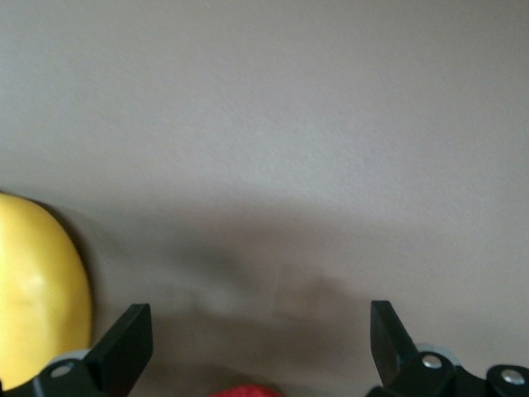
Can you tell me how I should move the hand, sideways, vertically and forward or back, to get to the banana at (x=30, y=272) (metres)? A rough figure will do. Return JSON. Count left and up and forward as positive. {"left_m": 0.11, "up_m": 0.02, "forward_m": 0.00}
